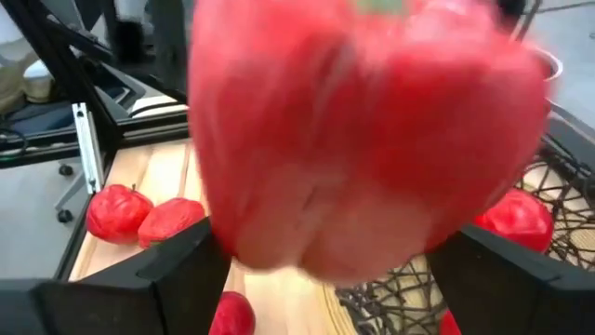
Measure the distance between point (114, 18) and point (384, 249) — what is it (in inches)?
5.89

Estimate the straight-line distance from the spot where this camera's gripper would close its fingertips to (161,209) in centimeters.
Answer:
33.5

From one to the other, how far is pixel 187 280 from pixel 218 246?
0.060 ft

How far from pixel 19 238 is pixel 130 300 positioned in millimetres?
1986

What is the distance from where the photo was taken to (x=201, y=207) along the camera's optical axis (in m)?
0.402

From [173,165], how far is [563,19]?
3957 mm

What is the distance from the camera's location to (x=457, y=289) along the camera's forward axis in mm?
84

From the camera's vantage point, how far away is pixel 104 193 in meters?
0.398

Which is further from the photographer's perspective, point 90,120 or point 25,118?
point 25,118

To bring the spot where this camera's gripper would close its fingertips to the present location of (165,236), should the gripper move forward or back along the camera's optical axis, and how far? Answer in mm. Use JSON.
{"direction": "forward", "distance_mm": 252}

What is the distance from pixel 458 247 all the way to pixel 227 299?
272mm

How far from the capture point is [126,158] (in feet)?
1.842

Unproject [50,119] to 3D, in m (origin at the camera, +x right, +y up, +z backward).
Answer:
(-0.989, 0.198, -1.177)

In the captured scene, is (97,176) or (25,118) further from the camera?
(25,118)

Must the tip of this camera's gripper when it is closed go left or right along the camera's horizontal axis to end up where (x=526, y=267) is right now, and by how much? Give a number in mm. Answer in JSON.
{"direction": "right", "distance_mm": 37}

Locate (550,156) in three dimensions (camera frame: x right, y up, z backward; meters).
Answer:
(0.387, 0.020, -0.464)

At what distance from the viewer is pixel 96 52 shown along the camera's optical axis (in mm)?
454

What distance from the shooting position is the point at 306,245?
0.274ft

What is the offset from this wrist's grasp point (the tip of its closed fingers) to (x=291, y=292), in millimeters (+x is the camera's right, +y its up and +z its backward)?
(-23, -130, -255)

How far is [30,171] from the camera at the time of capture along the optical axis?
70.96 inches

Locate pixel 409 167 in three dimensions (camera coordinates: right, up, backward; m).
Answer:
(0.022, 0.001, -0.062)

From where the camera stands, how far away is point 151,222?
0.372 meters

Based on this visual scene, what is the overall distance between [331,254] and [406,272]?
32.6cm

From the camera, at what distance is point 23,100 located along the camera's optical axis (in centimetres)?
125.7

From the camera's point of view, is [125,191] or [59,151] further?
[59,151]

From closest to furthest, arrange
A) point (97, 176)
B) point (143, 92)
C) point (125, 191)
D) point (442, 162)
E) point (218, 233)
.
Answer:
point (442, 162)
point (218, 233)
point (125, 191)
point (97, 176)
point (143, 92)

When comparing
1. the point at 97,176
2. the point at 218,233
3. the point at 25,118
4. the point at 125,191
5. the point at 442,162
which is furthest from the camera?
the point at 25,118
